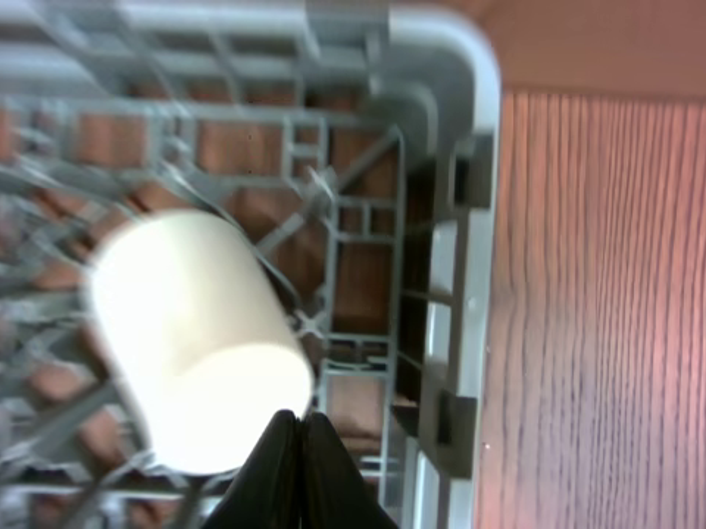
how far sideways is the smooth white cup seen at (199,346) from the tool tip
With respect to the gripper tips, the lateral displacement of the smooth white cup seen at (199,346) is 1.2in to the left.
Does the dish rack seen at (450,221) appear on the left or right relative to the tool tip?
Measured against the claw, the dish rack seen at (450,221) lies right.
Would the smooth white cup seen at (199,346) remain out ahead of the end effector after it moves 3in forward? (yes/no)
no
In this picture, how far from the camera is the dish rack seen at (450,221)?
Looking through the camera, the dish rack seen at (450,221) is about 7.4in away.
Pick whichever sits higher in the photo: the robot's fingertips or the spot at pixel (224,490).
The robot's fingertips are higher in the photo.
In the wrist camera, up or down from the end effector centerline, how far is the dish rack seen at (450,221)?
The up/down offset of the dish rack seen at (450,221) from the tool axis, in the gripper's own frame, is 0.3in up.
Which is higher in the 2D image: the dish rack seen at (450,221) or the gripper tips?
The dish rack seen at (450,221) is higher in the 2D image.
